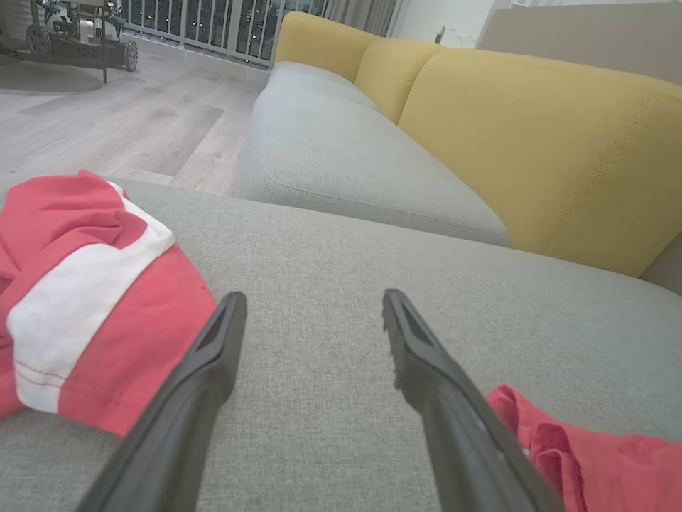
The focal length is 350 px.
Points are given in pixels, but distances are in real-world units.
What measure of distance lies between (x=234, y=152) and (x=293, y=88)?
1.439 feet

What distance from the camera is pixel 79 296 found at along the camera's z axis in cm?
15.2

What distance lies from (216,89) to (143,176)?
1.868 metres

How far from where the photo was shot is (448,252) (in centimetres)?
44.4

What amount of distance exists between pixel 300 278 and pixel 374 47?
2502mm

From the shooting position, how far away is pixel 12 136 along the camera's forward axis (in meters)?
1.122

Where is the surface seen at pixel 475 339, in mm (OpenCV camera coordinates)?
(112, 70, 296)

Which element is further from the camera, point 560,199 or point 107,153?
point 107,153

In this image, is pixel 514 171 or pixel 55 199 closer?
pixel 55 199

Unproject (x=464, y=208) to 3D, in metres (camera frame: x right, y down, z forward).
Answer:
(0.249, -0.097, 0.729)

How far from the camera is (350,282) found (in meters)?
0.314

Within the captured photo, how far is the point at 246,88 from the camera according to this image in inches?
119.44

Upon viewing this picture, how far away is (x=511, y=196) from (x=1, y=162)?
57.23 inches

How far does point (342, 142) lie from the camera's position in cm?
81.1

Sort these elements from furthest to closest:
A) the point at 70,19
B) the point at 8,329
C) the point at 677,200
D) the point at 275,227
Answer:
the point at 70,19
the point at 677,200
the point at 275,227
the point at 8,329

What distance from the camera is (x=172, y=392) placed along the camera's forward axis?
0.066 m

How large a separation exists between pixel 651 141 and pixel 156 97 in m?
2.302

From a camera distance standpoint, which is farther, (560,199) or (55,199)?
(560,199)

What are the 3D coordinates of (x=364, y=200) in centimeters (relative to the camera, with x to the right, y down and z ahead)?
(4.3, -10.0, 63.8)

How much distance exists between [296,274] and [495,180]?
74.9cm

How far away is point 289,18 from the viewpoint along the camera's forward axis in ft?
8.195

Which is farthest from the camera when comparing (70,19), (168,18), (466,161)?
(168,18)

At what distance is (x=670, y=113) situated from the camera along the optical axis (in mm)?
622
